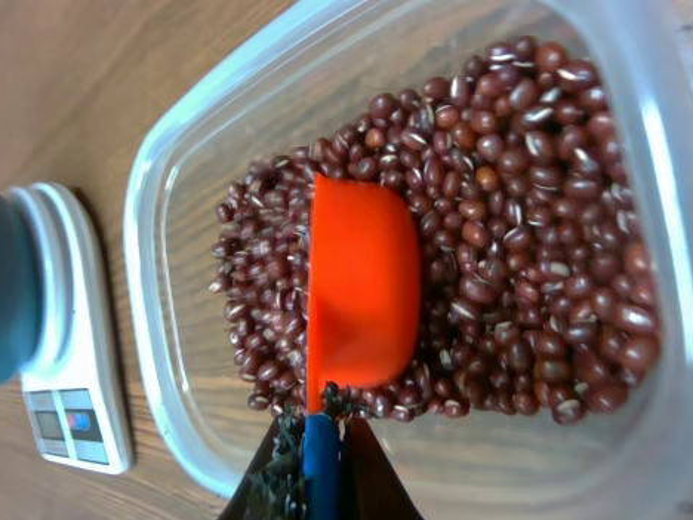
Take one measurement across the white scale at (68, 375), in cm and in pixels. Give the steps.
True size ≈ 21.3 cm
Opposite edges: (40, 185), (84, 467)
Size in pixels = sqrt((84 - 40)^2 + (467 - 185)^2) = 285 px
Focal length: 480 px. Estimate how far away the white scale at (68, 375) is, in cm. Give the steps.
Distance from the camera = focal length * true size / size in pixels = 480 * 21.3 / 285 = 35.9 cm
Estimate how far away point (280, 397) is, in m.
0.170
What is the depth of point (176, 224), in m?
0.282
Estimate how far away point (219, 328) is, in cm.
25.9
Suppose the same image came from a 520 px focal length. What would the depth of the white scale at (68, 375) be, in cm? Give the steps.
Distance from the camera = focal length * true size / size in pixels = 520 * 21.3 / 285 = 38.9 cm
